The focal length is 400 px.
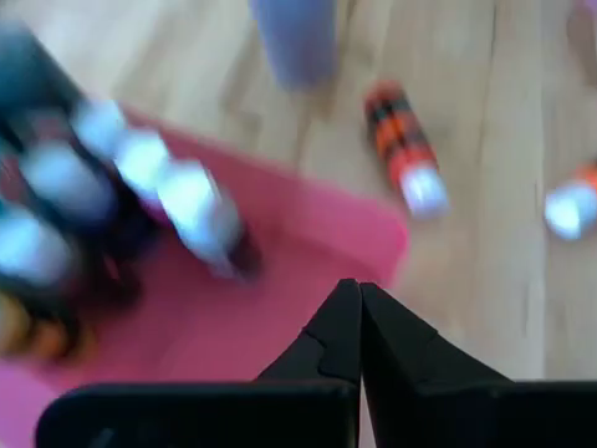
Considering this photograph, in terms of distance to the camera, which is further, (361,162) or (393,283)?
(361,162)

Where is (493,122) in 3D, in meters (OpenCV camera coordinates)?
(0.153, -0.079, 0.307)

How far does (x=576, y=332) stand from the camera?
0.234 metres

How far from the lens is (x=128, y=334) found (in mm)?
275

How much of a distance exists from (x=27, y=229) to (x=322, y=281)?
0.167 meters

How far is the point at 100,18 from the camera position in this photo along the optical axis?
1.411ft

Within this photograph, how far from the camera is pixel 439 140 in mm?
307

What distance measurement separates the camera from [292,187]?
241 millimetres

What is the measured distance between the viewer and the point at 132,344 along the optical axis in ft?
0.893

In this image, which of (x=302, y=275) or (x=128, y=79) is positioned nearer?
(x=302, y=275)

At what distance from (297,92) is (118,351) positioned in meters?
0.242

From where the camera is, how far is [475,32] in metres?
0.349

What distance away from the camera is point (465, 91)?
0.323 meters

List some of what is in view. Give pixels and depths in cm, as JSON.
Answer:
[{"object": "white-capped bottles", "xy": [182, 204], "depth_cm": 19.3}]

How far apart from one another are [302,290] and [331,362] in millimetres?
209

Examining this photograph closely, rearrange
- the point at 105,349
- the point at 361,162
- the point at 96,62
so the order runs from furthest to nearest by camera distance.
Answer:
the point at 96,62 > the point at 361,162 > the point at 105,349

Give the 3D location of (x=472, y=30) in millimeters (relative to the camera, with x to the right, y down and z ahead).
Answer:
(155, -173, 351)

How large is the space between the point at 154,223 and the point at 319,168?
0.414 feet
